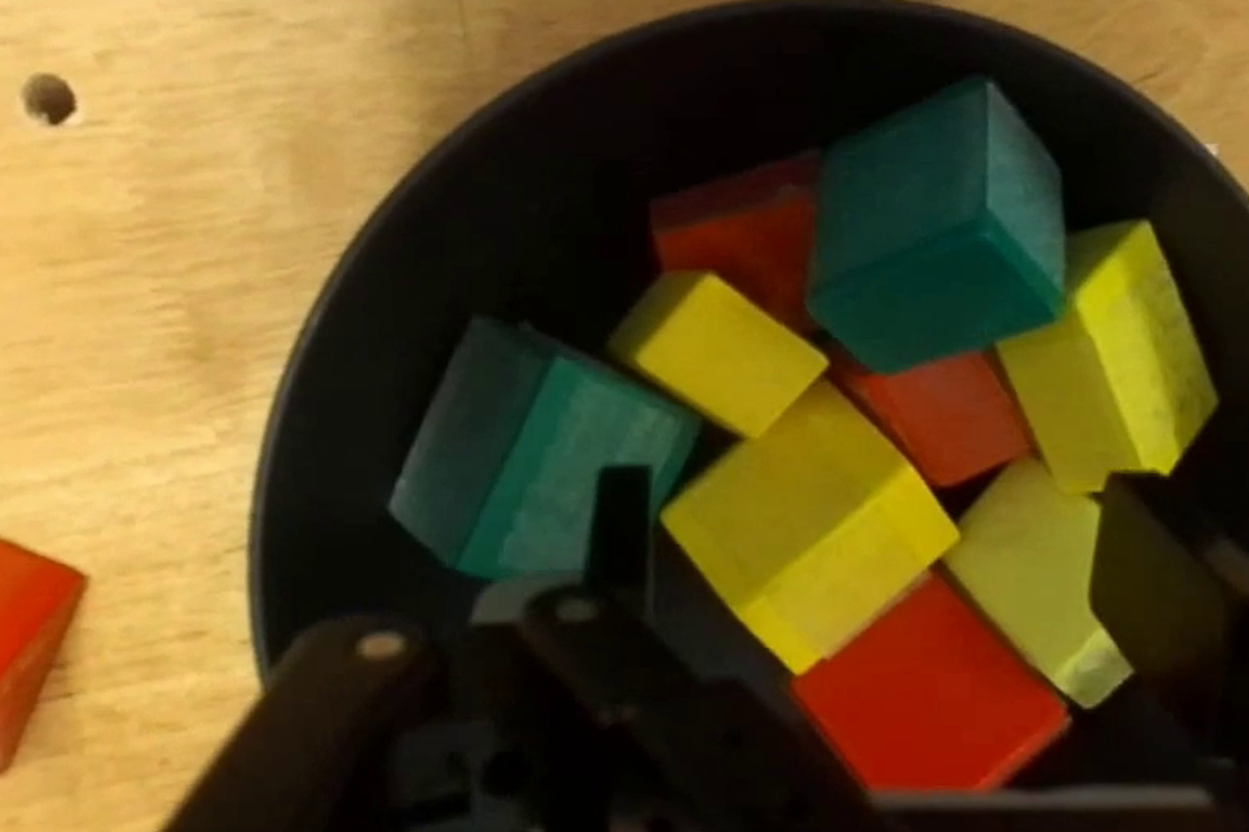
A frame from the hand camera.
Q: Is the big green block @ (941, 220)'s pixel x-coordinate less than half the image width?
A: no
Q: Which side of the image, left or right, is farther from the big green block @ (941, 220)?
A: left
